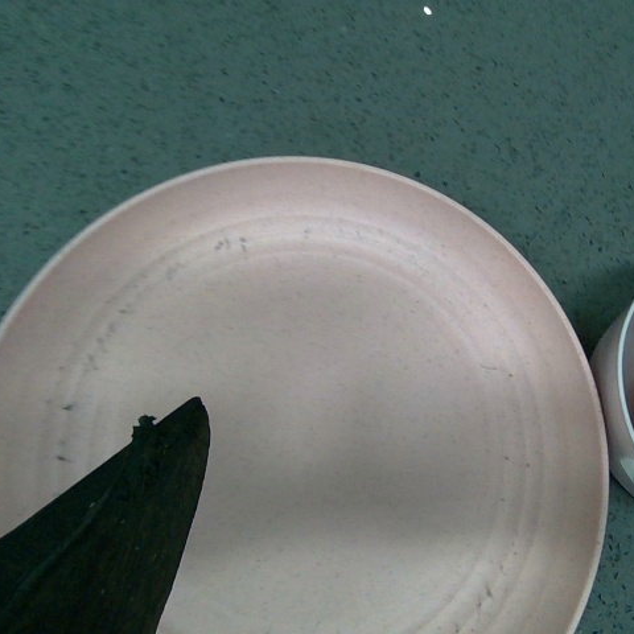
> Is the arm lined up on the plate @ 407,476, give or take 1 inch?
no
